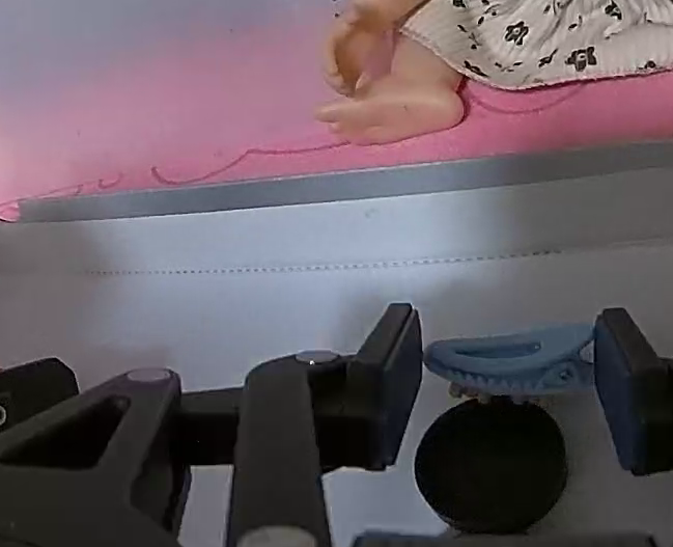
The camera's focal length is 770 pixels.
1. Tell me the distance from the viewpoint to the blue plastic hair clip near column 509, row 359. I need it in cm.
About 16.7 cm.
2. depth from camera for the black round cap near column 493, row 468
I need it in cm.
About 16.4 cm.
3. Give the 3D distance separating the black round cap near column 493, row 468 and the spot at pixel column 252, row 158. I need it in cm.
About 17.9 cm.
